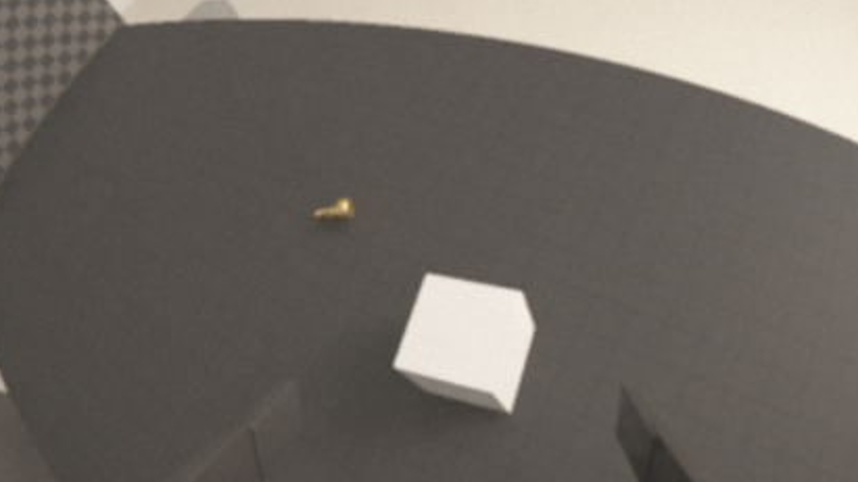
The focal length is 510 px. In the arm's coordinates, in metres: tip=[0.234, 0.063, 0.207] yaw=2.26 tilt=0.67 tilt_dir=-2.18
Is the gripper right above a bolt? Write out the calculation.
Bolt: at (341, 211)
Going straight down, the gripper lands at: (515, 453)
Offset right in the image: about -0.124 m
Offset up in the image: about 0.168 m
Image right, in the arm's axes = (cos(yaw), sin(yaw)) = (cos(2.26), sin(2.26)) = (-0.636, 0.772)
Image up, in the arm's axes = (-sin(yaw), cos(yaw)) = (-0.772, -0.636)
Move = offset right * image right + offset up * image up = -0.124 * (-0.636, 0.772) + 0.168 * (-0.772, -0.636) = (-0.051, -0.203) m
New position = tip + move = (0.234, 0.063) + (-0.051, -0.203) = (0.183, -0.140) m
Length of the move = sqrt((-0.051)^2 + (-0.203)^2) = 0.209 m
Lined up (within 0.02 m)? 0.209 >= 0.02, so no
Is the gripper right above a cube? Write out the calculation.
Cube: at (466, 341)
Going straight down, the gripper lands at: (515, 453)
Offset right in the image: about -0.016 m
Offset up in the image: about 0.050 m
Image right, in the arm's axes = (cos(yaw), sin(yaw)) = (cos(2.26), sin(2.26)) = (-0.636, 0.772)
Image up, in the arm's axes = (-sin(yaw), cos(yaw)) = (-0.772, -0.636)
Move = offset right * image right + offset up * image up = -0.016 * (-0.636, 0.772) + 0.050 * (-0.772, -0.636) = (-0.028, -0.044) m
New position = tip + move = (0.234, 0.063) + (-0.028, -0.044) = (0.206, 0.019) m
Length of the move = sqrt((-0.028)^2 + (-0.044)^2) = 0.052 m
Lined up (within 0.02 m)? 0.052 >= 0.02, so no
